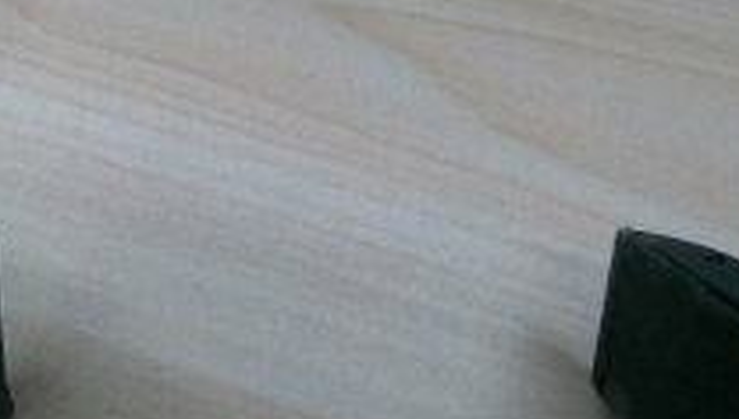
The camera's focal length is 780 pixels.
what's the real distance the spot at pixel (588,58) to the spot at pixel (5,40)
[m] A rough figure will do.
0.10 m

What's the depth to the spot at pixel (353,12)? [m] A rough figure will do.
0.14 m

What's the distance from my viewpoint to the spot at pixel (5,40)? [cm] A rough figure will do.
12 cm

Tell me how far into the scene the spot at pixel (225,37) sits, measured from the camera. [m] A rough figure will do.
0.13 m

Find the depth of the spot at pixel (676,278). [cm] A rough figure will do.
8 cm

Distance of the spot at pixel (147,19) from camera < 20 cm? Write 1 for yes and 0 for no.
1

